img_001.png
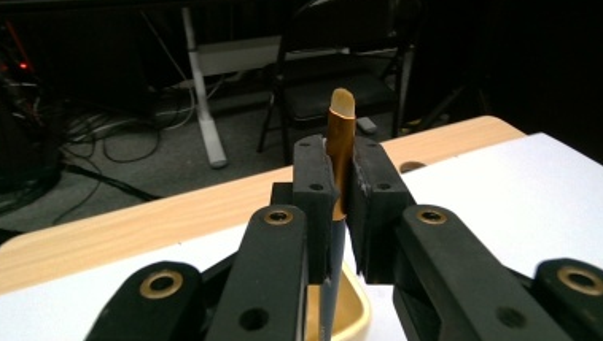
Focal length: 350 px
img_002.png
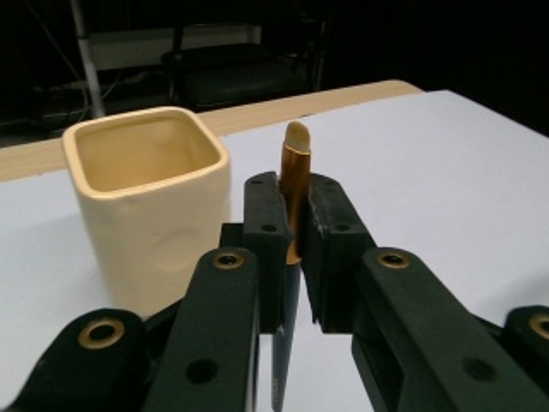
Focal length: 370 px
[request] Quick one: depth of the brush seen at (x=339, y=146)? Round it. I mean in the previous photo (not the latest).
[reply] 0.1m, roughly.
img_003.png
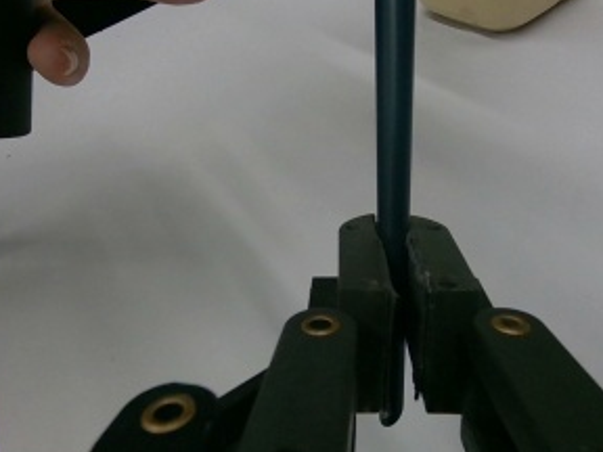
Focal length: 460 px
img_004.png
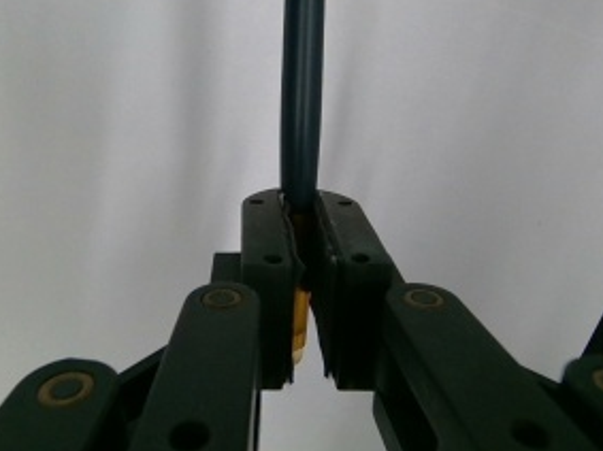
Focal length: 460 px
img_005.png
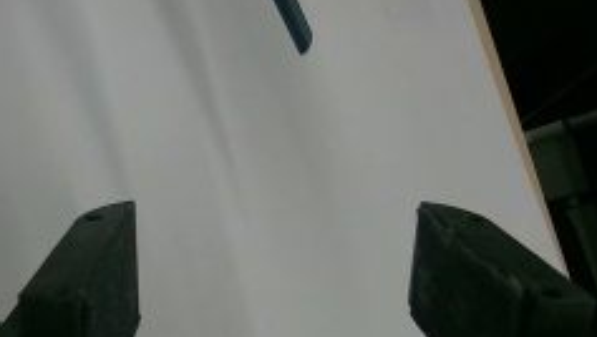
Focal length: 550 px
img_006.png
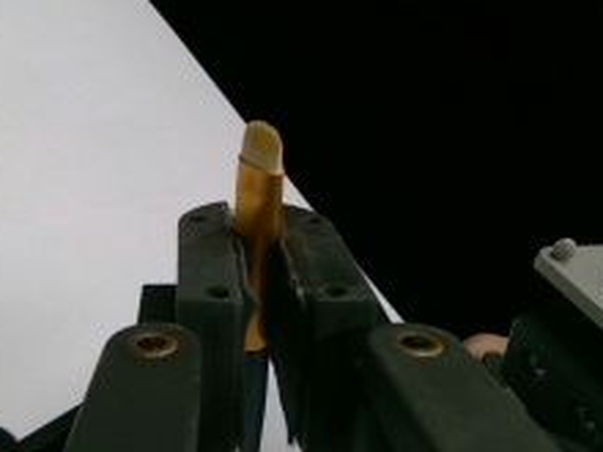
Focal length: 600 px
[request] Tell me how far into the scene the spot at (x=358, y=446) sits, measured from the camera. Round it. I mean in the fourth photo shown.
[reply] Estimated at 0.2m.
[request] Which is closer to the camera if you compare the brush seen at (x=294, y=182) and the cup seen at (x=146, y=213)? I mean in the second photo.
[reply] The closer one is the brush.
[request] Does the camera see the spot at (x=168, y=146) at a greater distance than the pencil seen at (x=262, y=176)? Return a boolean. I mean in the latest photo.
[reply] True
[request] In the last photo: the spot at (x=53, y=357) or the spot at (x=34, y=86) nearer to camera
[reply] the spot at (x=53, y=357)
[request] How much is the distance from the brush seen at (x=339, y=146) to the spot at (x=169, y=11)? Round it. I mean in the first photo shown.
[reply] approx 1.7m
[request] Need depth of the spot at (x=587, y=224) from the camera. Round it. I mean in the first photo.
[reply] I'd estimate 0.4m.
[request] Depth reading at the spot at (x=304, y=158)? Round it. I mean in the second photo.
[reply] It's 0.1m away.
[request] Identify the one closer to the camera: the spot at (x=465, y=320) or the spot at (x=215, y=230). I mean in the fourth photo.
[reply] The spot at (x=465, y=320).
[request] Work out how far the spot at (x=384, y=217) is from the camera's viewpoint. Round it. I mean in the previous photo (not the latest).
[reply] Maybe 0.3m.
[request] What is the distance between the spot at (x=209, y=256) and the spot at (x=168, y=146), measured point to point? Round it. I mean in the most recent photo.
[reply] Somewhere around 0.3m.
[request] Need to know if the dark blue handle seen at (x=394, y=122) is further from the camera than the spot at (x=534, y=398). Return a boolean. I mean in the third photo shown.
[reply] True
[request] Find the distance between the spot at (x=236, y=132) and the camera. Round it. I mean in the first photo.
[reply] 1.7m, roughly.
